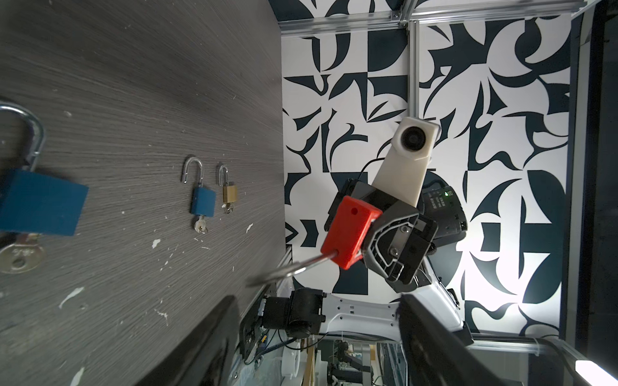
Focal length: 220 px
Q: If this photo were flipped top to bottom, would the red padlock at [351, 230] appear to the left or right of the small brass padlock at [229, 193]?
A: Right
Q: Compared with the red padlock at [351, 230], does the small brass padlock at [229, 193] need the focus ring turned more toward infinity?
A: Yes
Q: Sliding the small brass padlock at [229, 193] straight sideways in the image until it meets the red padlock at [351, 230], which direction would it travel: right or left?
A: Right
